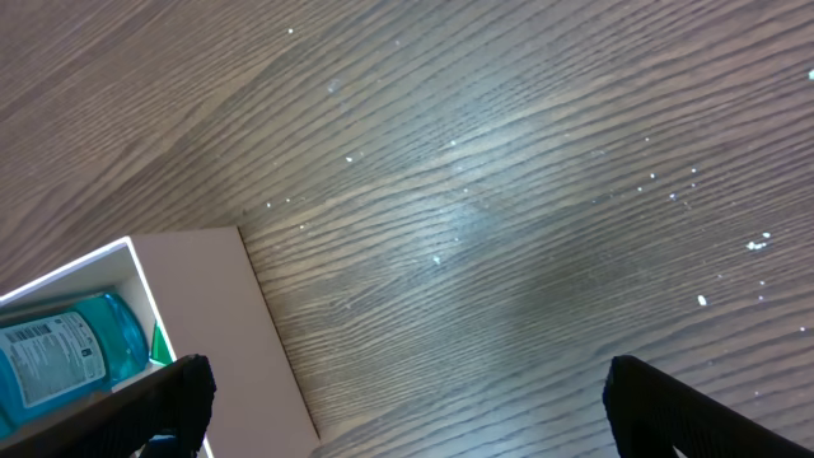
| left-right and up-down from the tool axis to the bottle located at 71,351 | 248 millimeters to the left / 139 millimeters down |
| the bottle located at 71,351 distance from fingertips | 328 millimeters |
